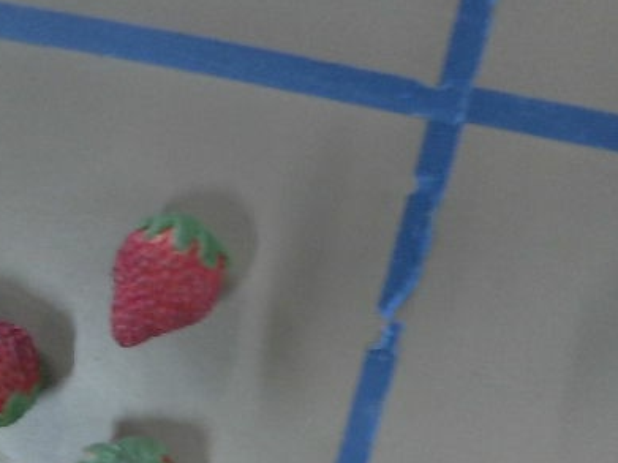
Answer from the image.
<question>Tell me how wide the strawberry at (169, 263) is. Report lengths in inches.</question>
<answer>1.1</answer>
